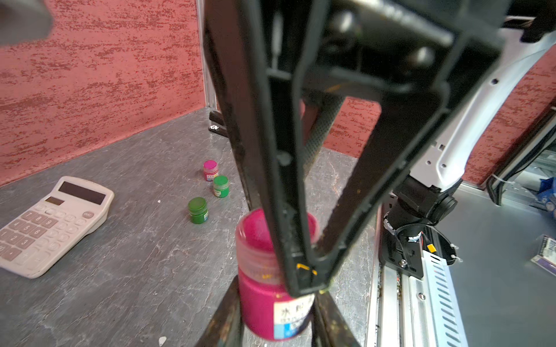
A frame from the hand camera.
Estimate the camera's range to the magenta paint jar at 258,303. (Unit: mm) About 68 mm
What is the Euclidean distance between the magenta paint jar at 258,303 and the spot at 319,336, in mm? About 29 mm
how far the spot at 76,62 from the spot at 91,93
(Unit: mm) About 68 mm
